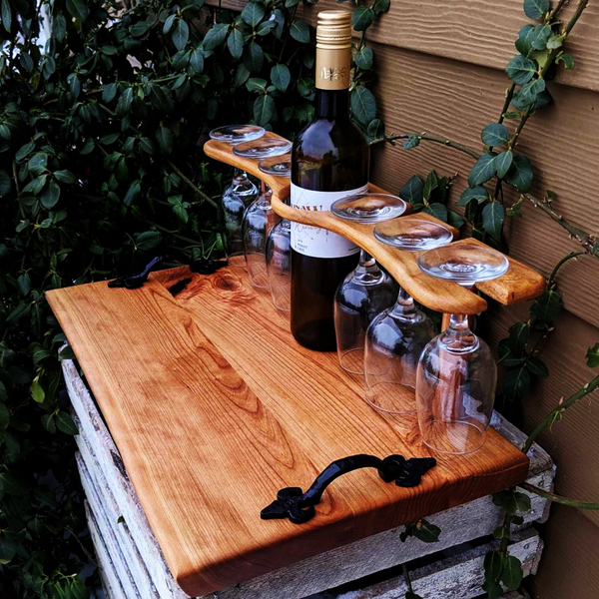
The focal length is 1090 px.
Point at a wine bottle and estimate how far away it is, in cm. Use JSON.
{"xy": [323, 185], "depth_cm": 96.0}
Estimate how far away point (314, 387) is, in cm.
98.0
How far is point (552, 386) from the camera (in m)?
0.977
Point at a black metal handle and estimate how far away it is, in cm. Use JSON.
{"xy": [339, 467], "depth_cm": 83.5}
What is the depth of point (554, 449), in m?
0.993
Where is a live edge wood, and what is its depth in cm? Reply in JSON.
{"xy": [395, 258], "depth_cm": 86.6}
